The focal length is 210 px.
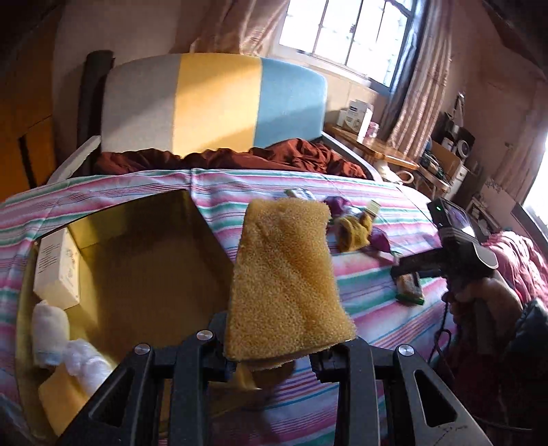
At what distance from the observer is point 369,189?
22.90 inches

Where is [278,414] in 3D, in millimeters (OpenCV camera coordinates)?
(7, 168, 151)

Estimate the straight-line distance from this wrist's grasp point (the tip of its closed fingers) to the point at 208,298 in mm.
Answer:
129

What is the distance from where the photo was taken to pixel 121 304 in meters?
0.195

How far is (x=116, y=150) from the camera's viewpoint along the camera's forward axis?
71.1 centimetres

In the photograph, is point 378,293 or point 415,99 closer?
point 378,293

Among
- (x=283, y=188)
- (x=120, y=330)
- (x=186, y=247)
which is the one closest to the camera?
(x=120, y=330)

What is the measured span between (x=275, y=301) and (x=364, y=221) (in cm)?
31.9

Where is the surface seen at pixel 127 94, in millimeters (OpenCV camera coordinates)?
(-636, -637, 595)

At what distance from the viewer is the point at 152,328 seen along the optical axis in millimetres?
188

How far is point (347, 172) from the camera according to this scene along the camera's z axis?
74.8 centimetres

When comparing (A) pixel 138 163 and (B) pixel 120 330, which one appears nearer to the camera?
(B) pixel 120 330

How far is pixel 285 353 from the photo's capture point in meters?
0.064

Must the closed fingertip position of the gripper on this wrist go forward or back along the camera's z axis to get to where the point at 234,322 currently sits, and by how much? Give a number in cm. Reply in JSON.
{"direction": "back", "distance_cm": 6.0}

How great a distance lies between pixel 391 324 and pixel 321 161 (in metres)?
0.645

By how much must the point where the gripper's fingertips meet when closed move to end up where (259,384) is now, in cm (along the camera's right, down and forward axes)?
(-1.2, 10.8, 4.1)

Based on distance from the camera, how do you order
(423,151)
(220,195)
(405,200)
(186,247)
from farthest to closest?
(423,151), (405,200), (220,195), (186,247)

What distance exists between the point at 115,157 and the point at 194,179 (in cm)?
28.1

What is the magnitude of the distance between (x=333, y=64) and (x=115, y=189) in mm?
1461

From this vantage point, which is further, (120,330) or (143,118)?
(143,118)

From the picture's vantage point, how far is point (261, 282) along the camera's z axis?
8.3cm

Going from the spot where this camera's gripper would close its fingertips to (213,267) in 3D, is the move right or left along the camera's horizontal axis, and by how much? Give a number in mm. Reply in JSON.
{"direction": "left", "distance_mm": 74}

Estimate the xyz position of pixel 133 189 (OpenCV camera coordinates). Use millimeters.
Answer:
(-279, -99, 349)

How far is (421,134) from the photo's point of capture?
49.68 inches

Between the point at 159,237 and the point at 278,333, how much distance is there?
27.3cm

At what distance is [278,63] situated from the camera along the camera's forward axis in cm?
74.6

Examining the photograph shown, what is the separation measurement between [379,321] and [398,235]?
0.261 metres
